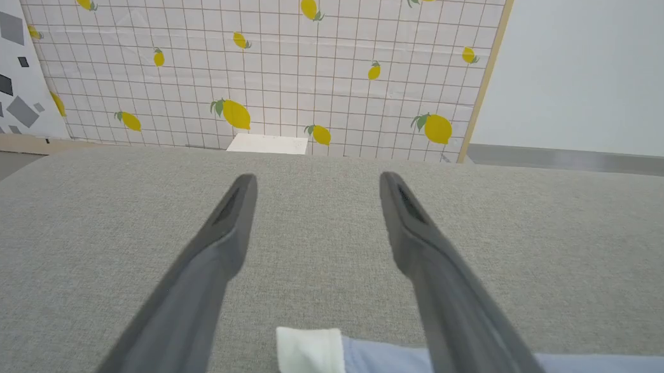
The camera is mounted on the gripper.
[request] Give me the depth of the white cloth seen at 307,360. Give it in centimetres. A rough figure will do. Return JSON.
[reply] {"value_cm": 19}
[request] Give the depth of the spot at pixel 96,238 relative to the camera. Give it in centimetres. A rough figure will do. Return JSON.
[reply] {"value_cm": 26}
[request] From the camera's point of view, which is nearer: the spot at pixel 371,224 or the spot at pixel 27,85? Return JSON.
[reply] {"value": "spot at pixel 371,224"}
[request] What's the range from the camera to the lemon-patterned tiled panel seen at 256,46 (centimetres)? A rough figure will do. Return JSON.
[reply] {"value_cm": 73}
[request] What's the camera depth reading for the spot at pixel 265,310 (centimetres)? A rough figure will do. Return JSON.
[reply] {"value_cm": 22}
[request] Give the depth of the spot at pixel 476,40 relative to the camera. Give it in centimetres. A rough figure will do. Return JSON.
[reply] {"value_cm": 72}
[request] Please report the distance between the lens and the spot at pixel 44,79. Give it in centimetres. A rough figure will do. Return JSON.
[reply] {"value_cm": 77}
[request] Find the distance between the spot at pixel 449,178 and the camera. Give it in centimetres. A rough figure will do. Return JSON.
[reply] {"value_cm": 37}
